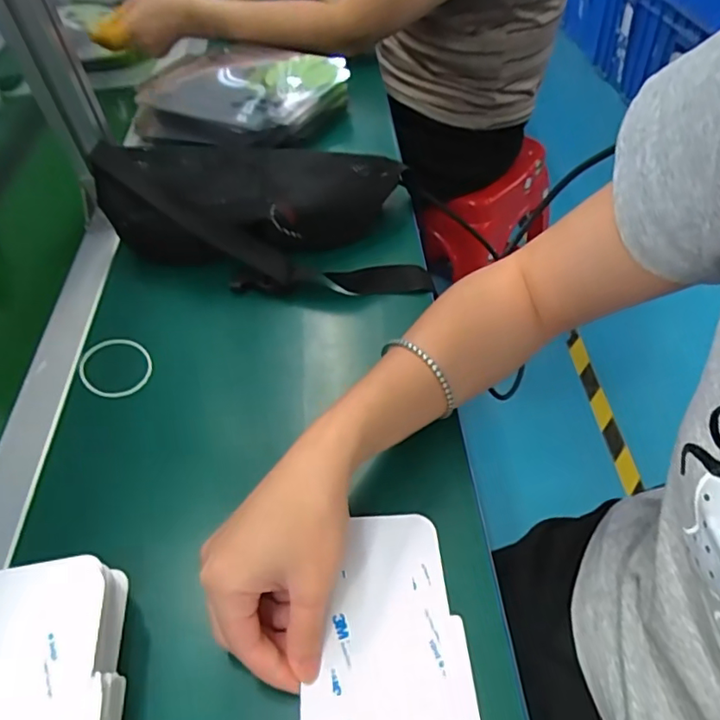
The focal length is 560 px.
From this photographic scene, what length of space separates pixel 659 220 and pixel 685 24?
1737 mm

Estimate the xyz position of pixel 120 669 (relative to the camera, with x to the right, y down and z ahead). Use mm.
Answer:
(-131, 169, 303)

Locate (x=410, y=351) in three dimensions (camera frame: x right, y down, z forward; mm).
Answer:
(31, -5, 343)

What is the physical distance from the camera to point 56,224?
91.6 centimetres

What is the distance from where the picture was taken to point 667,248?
0.282 m

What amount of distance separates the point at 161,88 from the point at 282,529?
0.614 metres

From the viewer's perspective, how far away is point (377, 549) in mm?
334

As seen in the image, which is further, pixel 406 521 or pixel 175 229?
pixel 175 229

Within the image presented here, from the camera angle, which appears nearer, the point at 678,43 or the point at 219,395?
the point at 219,395

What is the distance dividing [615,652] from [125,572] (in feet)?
1.044

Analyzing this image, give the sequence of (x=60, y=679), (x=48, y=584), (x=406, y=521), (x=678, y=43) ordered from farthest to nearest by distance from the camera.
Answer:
(x=678, y=43), (x=406, y=521), (x=48, y=584), (x=60, y=679)

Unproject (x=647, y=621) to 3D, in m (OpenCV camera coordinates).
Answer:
(0.171, 0.155, 0.330)

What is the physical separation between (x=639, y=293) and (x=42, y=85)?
487mm

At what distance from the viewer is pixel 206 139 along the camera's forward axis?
2.058ft

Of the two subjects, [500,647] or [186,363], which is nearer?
[500,647]

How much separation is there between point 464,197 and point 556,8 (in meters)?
0.301

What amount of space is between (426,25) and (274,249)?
512 mm

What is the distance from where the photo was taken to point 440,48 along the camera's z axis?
83.2 cm

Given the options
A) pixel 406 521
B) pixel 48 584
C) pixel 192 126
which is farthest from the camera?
pixel 192 126

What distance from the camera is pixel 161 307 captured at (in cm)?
48.2

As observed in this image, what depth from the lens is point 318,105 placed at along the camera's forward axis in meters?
0.642

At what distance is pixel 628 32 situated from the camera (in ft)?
5.857

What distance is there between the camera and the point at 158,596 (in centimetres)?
33.1
